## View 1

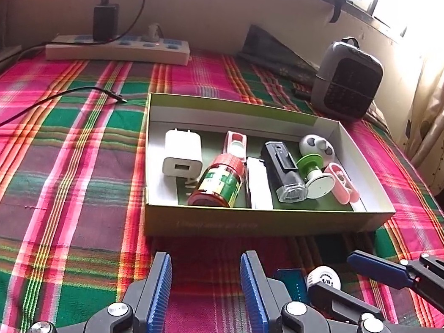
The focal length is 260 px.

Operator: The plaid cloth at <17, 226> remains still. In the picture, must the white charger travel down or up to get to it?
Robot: Down.
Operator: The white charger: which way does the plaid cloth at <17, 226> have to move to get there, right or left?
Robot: Right.
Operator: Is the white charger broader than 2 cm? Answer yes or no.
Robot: Yes.
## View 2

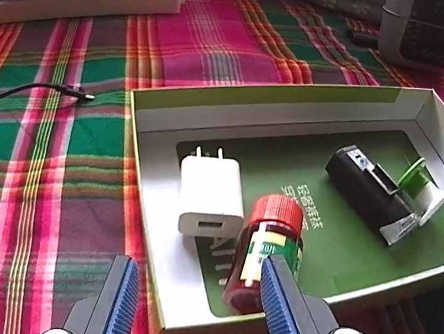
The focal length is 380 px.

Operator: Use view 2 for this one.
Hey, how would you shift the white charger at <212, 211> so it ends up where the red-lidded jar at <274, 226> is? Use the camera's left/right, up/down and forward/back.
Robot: Right by 2.8 cm, down by 0.5 cm, back by 1.4 cm.
